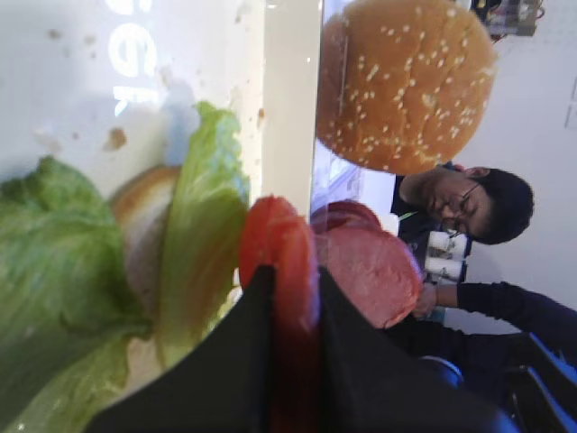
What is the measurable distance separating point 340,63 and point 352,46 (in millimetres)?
10

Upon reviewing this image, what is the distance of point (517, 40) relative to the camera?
1674 mm

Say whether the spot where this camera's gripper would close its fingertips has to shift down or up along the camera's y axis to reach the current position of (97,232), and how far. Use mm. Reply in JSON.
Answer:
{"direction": "up", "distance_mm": 19}

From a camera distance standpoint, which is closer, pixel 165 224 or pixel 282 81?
pixel 165 224

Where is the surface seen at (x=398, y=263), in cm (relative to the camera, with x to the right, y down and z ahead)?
(5.9, 3.7, 24.0)

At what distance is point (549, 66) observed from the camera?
1.661 meters

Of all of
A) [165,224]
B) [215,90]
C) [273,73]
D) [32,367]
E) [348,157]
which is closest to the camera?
[32,367]

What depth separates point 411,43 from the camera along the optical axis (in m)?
0.202

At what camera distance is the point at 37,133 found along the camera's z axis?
10.3cm

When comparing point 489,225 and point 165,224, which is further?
point 489,225

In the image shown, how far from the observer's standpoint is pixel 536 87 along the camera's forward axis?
1.687 metres

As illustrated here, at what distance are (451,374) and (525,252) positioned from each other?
1520 mm

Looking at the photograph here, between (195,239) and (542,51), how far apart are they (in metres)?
1.889

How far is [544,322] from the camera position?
1398mm

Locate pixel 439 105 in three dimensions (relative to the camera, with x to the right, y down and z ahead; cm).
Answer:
(7.2, -4.3, 21.3)

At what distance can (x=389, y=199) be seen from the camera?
0.662 m

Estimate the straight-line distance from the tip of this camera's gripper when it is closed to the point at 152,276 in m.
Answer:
0.042

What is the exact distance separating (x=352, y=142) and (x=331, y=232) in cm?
5.4

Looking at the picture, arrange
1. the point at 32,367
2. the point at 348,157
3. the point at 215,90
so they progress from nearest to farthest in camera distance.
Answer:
the point at 32,367 → the point at 215,90 → the point at 348,157

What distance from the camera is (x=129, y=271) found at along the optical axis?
0.120 meters

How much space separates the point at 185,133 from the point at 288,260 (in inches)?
2.87

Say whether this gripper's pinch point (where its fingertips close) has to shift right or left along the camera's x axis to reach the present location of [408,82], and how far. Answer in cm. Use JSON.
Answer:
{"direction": "right", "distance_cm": 5.5}

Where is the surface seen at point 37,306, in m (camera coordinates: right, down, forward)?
(-0.051, 0.022, 0.090)

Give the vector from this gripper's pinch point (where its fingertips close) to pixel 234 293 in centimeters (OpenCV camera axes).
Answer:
(-2.0, 0.6, 3.4)

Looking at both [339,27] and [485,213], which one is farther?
[485,213]

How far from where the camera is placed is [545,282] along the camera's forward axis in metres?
1.781

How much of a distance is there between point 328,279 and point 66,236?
0.060 m
